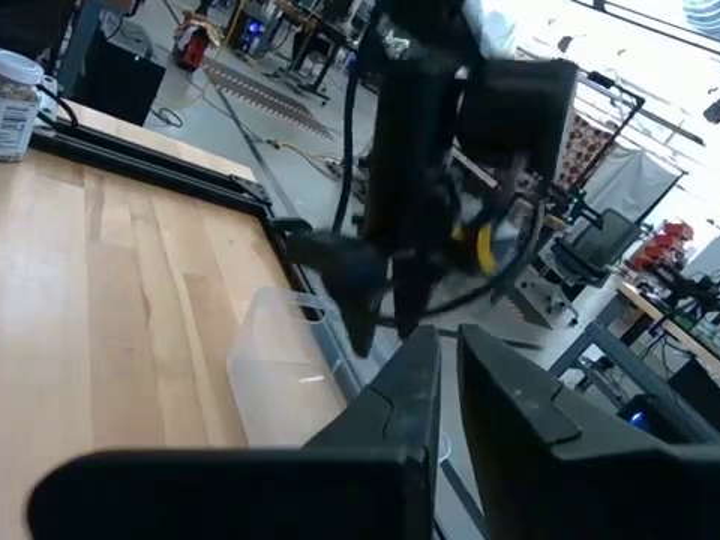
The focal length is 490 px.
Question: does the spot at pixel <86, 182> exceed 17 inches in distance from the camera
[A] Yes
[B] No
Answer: A

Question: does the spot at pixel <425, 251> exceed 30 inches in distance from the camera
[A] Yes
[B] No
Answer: B

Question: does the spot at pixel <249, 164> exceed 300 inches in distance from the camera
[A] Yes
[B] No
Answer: B

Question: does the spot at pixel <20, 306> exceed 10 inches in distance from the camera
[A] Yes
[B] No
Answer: A

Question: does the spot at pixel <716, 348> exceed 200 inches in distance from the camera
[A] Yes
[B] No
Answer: B

